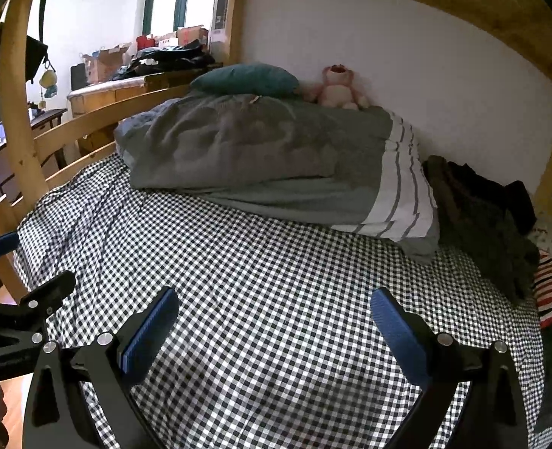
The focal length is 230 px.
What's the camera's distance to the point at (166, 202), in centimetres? Roughly 56.4 centimetres.
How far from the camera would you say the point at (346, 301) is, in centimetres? 39.9 centimetres, roughly.
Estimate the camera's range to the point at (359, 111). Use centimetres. It's roughly 85.2 centimetres from the lens.
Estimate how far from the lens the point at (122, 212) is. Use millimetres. The camera is 509 millimetres from the point at (122, 212).
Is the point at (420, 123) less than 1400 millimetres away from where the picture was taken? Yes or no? yes
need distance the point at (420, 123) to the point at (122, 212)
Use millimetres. Close to 1247 millimetres.
